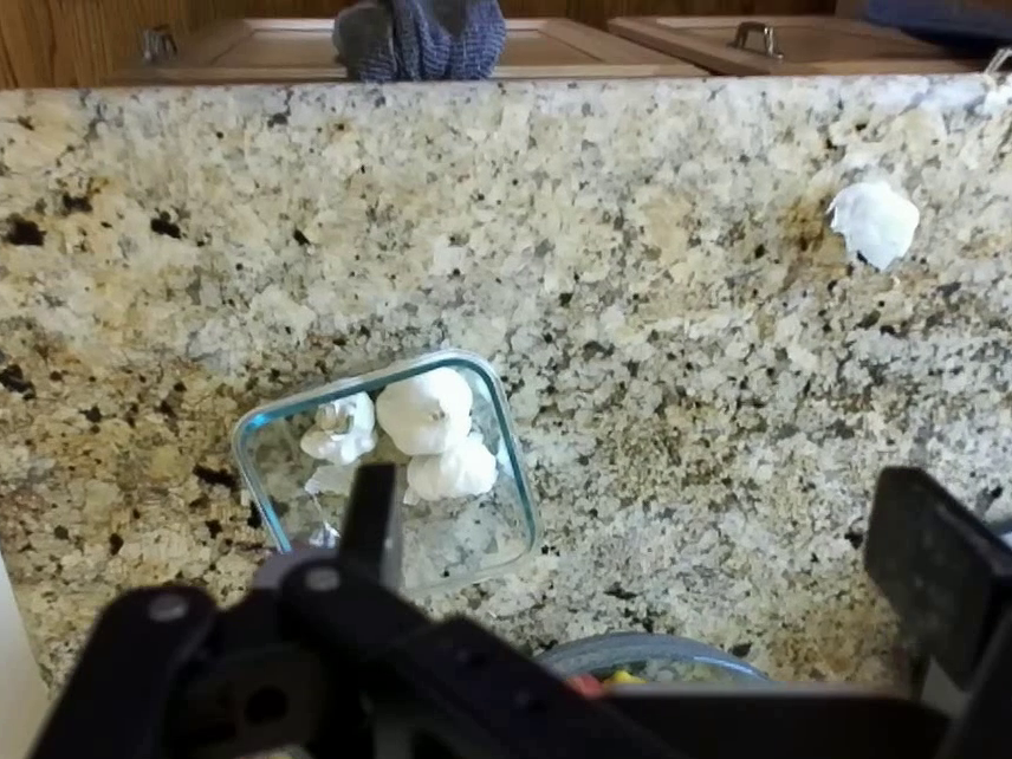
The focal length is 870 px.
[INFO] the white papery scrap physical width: 5.7 centimetres
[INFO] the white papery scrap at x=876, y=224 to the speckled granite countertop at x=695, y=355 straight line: 13.6 centimetres
